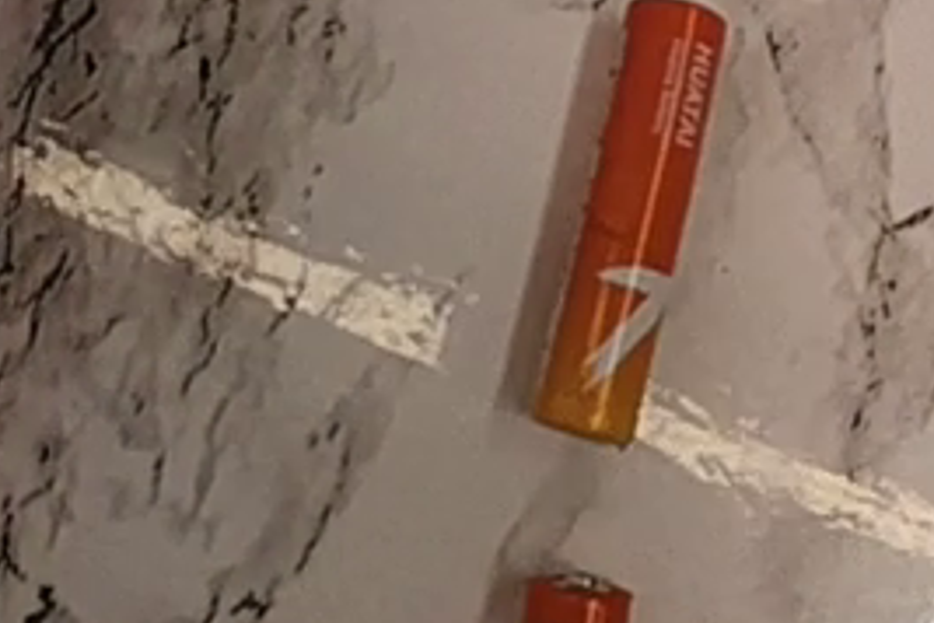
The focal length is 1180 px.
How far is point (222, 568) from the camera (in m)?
0.119
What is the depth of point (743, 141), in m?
0.116
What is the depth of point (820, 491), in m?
0.114
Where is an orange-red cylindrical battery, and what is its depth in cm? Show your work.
Pixel: (669, 57)
Edge pixels: (582, 436), (684, 0)
Apparent size = √((684 − 582)² + (436 − 0)²) = 448 px
Actual size ≈ 4.2 cm
Distance from the camera = focal length × actual size ÷ apparent size = 1180 × 4.2 ÷ 448 = 11.1 cm
